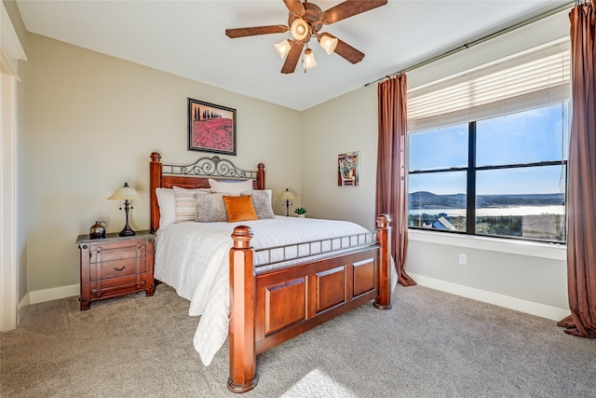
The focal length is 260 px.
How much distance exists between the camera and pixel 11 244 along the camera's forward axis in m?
2.17

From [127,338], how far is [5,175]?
1679 mm

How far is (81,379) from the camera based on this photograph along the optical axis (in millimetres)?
1579

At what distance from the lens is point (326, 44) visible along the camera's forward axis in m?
2.15

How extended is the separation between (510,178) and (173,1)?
12.1 feet

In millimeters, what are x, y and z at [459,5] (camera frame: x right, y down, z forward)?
(1434, -1719, 2307)

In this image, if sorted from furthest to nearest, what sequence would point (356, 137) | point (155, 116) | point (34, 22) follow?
1. point (356, 137)
2. point (155, 116)
3. point (34, 22)

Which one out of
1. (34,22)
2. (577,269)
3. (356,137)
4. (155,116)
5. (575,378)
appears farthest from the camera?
(356,137)

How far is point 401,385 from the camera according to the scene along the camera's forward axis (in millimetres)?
1558

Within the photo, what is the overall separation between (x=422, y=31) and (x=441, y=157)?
1.49 metres

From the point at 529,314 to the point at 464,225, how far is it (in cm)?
104

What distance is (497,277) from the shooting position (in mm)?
2734

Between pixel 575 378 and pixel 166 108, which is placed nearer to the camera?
pixel 575 378

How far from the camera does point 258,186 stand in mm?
4457

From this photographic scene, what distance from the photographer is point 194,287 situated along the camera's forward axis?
2084mm

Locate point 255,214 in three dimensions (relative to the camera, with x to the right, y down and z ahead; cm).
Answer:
(-53, 20, 324)

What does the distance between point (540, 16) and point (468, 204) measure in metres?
1.88

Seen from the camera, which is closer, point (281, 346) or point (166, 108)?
point (281, 346)

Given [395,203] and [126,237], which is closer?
[126,237]

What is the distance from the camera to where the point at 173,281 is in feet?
8.11

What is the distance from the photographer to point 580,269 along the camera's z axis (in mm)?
2107

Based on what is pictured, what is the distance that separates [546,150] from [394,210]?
1581 mm

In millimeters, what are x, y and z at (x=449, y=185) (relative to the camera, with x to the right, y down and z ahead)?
(1904, -164, 3271)
